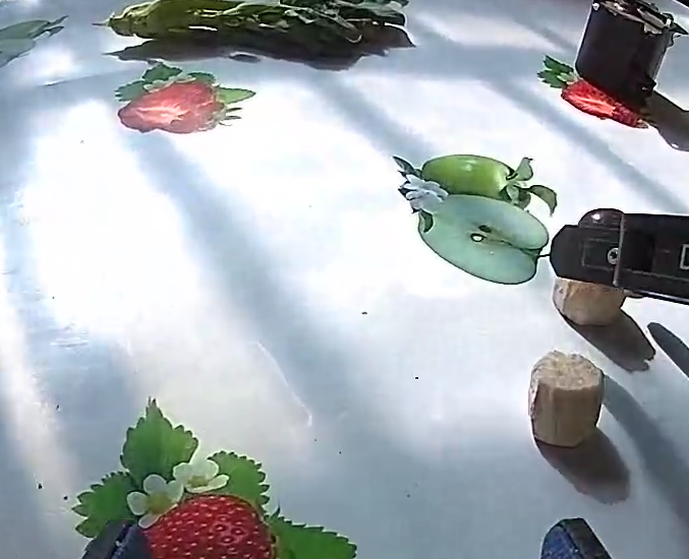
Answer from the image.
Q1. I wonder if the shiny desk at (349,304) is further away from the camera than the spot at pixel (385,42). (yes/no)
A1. No

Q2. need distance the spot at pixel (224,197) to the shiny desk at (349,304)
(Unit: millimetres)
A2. 81 millimetres

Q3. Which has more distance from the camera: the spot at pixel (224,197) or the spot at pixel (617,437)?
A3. The spot at pixel (224,197)

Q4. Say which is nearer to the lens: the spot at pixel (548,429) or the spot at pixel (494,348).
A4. The spot at pixel (548,429)

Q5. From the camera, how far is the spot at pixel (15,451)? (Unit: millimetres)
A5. 174 millimetres

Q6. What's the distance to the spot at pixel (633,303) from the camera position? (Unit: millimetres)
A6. 242 millimetres

